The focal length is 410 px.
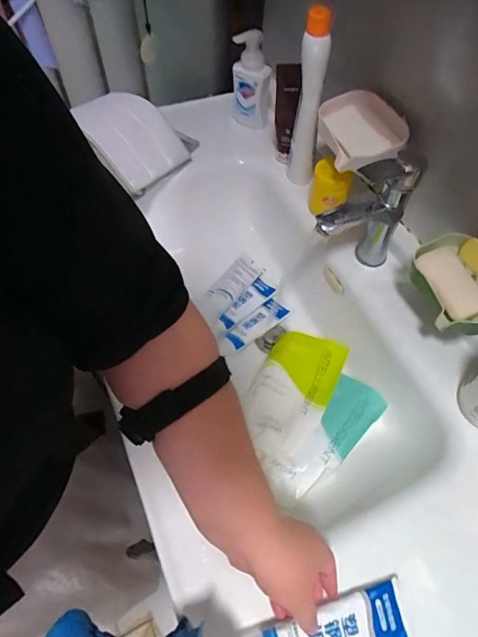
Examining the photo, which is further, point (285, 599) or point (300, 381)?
point (300, 381)

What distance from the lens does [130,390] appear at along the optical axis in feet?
1.03

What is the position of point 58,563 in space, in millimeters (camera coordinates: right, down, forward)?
(-205, 282, 480)

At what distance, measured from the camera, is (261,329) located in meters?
0.70

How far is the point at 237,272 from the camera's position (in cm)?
72.8

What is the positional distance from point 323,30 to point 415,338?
0.43 m

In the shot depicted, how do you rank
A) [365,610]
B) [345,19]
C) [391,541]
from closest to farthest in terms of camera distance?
[365,610], [391,541], [345,19]

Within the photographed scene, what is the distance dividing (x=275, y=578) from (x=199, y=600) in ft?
0.39

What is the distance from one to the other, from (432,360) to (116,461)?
472 millimetres

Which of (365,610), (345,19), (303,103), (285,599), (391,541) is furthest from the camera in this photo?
(345,19)

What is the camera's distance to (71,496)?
0.48m

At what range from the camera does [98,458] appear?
20.94 inches

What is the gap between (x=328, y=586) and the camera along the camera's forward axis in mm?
394

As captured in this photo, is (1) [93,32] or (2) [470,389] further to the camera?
(1) [93,32]

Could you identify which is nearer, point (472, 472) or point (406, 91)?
point (472, 472)

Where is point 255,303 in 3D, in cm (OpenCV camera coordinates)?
(3.1, -2.8, 73.3)

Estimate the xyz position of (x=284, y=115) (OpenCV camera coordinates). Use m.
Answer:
(0.077, -0.338, 0.668)

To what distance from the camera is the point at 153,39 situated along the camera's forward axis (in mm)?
723

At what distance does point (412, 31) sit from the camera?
53.8 centimetres

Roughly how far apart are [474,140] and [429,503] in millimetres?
476

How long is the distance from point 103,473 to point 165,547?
6.93 inches

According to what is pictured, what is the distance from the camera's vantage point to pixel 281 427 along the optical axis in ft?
1.96

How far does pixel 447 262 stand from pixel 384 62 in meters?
0.41
